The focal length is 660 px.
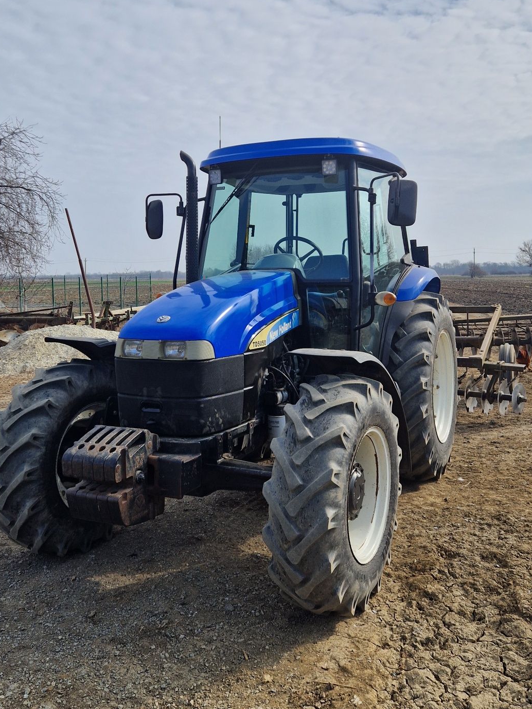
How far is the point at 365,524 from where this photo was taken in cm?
372

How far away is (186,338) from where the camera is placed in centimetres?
350

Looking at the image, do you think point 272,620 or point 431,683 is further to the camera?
point 272,620

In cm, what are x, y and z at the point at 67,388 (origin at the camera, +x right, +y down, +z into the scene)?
(-122, 20, 406)

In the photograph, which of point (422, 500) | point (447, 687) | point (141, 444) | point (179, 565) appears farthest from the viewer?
point (422, 500)

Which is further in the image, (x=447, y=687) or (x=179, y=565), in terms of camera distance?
(x=179, y=565)

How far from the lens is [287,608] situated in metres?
3.53

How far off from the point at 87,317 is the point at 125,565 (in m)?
15.1

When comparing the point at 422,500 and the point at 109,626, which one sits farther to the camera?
the point at 422,500

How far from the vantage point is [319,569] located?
3.02 meters

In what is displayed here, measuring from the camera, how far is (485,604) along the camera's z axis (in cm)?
347

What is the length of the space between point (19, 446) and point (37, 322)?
14883 millimetres

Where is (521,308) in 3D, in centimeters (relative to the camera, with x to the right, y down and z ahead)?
(920, -167, 2360)

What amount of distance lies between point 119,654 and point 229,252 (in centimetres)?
266

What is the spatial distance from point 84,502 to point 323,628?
1.33m

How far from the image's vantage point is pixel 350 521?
355 centimetres

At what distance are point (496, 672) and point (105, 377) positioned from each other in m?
2.72

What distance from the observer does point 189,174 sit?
15.1 feet

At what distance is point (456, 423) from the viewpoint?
7.68 metres

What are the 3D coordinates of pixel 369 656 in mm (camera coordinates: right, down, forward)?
(472, 1372, 3091)

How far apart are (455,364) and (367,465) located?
2838 mm

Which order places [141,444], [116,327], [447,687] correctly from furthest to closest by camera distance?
[116,327] > [141,444] > [447,687]

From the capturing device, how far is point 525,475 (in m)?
5.48
